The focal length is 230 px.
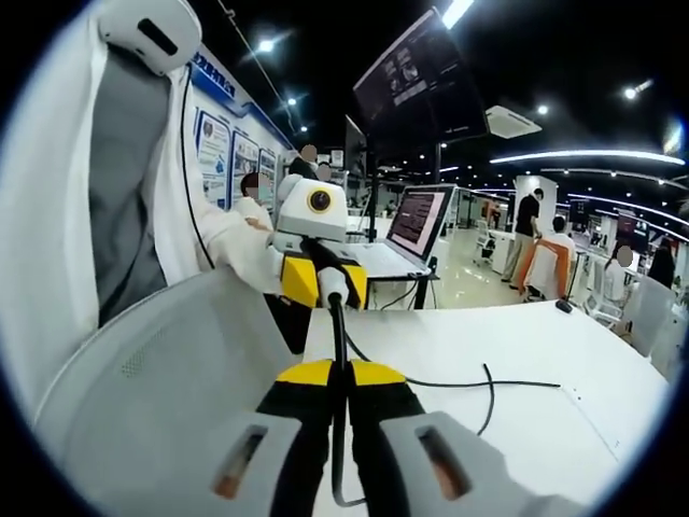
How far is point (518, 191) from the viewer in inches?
172.67

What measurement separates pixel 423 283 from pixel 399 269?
0.672ft

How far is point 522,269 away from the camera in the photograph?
2293mm

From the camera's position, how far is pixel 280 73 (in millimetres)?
2281

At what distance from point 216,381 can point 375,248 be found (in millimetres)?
685

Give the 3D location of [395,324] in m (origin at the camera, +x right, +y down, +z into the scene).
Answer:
(0.140, 0.179, 0.598)

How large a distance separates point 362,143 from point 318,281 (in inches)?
63.41

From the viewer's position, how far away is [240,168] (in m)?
2.52

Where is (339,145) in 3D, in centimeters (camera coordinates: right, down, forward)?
(-10.4, -236.1, 429.8)

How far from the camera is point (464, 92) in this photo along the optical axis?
34.9cm

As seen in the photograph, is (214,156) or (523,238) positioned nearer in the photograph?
(214,156)

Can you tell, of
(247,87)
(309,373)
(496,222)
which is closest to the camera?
(309,373)

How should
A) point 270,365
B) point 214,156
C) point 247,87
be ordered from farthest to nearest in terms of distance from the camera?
point 247,87
point 214,156
point 270,365

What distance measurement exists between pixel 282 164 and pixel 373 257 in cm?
423.7

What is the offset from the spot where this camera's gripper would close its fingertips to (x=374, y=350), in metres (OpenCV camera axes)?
(0.063, 0.145, 0.361)

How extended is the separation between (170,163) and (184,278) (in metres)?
0.15

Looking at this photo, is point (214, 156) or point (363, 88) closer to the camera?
point (363, 88)

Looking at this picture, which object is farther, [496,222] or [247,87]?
[496,222]

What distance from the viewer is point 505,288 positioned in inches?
111.59

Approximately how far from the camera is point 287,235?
23.7 centimetres

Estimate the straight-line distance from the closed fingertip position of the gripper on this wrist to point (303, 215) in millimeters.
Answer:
162

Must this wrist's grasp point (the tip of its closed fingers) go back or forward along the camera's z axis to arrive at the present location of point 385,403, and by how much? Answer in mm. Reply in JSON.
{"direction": "back", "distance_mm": 53}

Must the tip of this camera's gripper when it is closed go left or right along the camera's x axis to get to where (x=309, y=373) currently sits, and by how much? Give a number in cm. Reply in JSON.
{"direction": "left", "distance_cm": 2.0}

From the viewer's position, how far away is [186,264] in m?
0.25

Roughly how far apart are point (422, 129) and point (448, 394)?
0.66m

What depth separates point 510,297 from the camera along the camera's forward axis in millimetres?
2474

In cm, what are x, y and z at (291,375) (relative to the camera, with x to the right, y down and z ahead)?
(-2.5, 5.3, 9.3)
